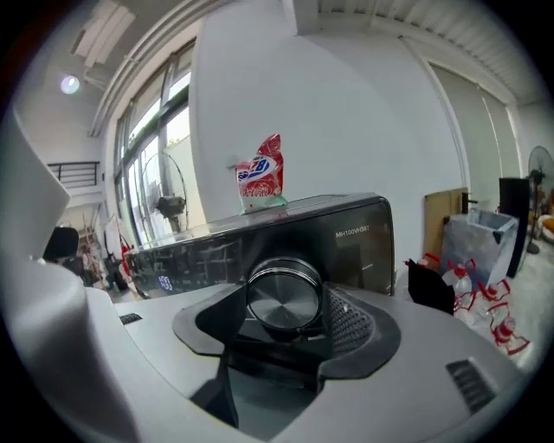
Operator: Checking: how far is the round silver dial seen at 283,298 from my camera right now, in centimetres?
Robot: I'd say 9 centimetres.
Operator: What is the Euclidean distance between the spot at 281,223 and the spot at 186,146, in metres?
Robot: Looks like 1.93 metres.
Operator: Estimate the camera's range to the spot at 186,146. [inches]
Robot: Somewhere near 51 inches.
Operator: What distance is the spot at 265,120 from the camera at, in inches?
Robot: It's roughly 31 inches from the lens.
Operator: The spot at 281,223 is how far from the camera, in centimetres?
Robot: Estimated at 10 centimetres.
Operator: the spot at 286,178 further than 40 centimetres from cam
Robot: yes
